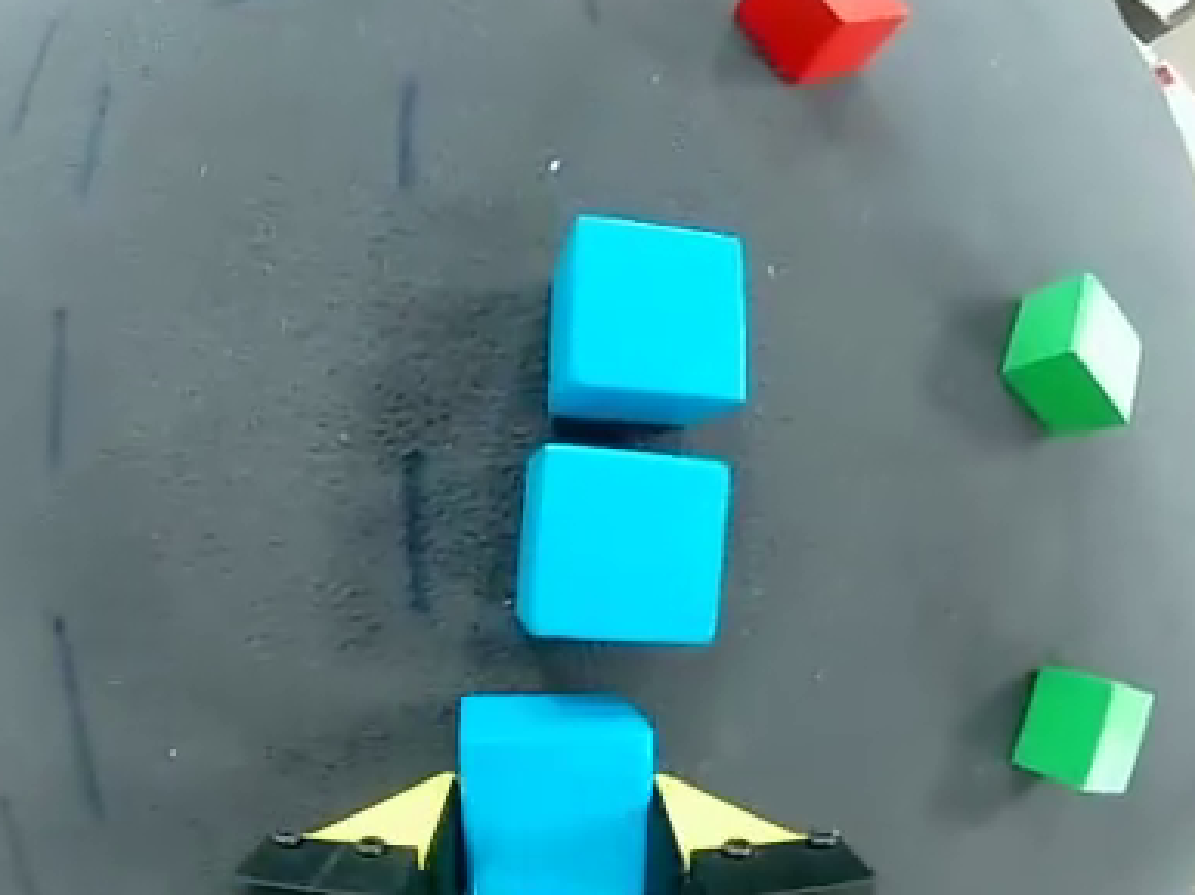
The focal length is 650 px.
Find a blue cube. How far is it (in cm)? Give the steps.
Pixel: (623, 524)
Endpoints: (615, 639), (630, 454)
Apparent span = √((630 − 615)² + (639 − 454)²) = 186 px
Physical span ≈ 2.9 cm
Distance from the camera = focal length × physical span ÷ apparent span = 650 × 2.9 ÷ 186 = 10.1 cm
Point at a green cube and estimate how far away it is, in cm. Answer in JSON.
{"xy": [1085, 726], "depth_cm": 12.4}
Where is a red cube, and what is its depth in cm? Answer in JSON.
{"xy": [815, 10], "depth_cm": 10.9}
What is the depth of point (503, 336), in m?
0.13
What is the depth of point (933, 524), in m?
0.14
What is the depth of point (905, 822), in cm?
14.0
